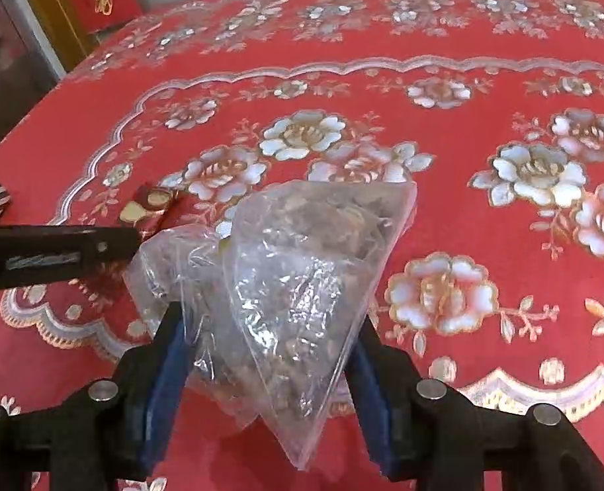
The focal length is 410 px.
Along the viewing direction, how far away is point (548,145)?
[a] 223 mm
[b] 131 mm
[c] 380 mm
=> a
For this image, determine the depth of point (425,243).
[a] 122 mm
[b] 74 mm
[c] 45 mm
[d] 202 mm
=> d
What's nearer the camera in this picture, point (243,465) or point (325,383)?
[a] point (243,465)
[b] point (325,383)
=> b
Estimate the camera's range to point (9,82).
[a] 585 mm
[b] 895 mm
=> a
